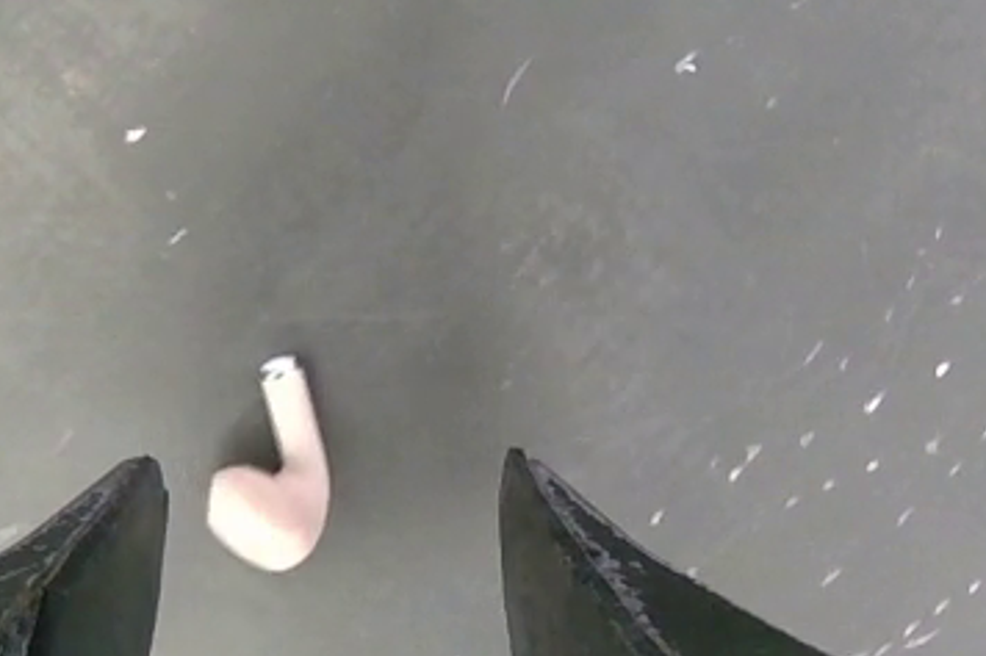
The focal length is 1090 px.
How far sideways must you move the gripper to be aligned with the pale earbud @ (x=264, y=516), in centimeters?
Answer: Roughly 1.1 centimeters to the left.
